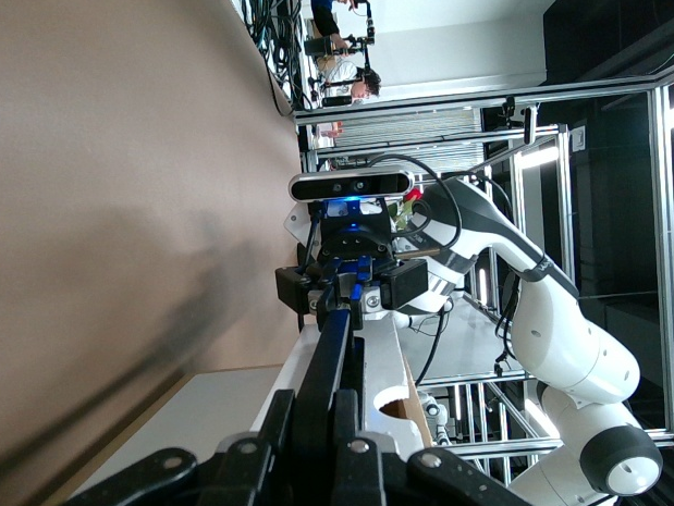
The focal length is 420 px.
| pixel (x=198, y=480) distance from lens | 4.4 in |
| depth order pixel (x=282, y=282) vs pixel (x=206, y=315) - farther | pixel (x=206, y=315) |
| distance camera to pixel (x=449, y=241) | 21.1 in |
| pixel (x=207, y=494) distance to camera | 3.6 in |
